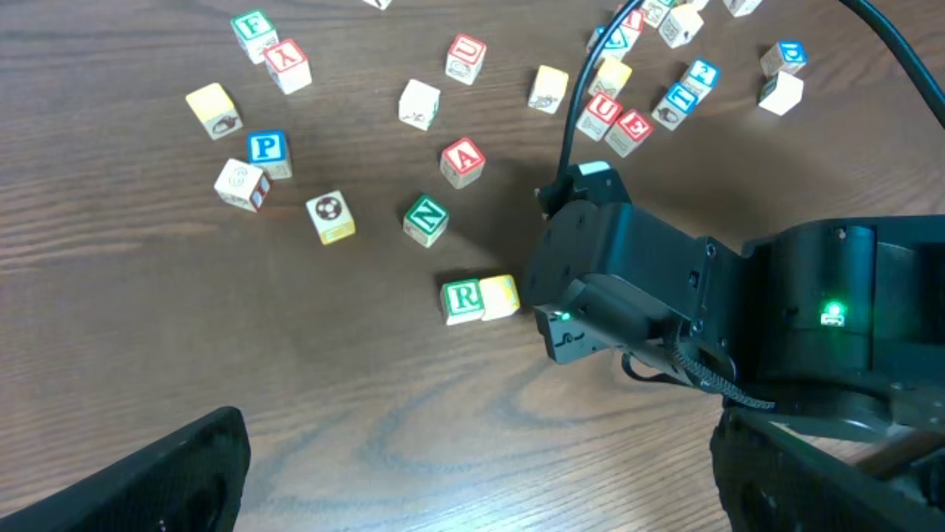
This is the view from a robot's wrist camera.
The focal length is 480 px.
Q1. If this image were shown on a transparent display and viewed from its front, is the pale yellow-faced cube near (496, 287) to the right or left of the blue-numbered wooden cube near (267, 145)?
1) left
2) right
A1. 2

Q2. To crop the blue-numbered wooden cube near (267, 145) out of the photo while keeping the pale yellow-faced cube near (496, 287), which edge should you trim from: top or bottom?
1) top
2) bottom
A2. 1

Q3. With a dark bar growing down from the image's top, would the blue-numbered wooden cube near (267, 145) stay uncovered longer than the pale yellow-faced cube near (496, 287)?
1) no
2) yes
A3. 1

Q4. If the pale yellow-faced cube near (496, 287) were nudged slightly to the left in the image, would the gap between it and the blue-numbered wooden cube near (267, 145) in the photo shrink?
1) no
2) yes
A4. 2

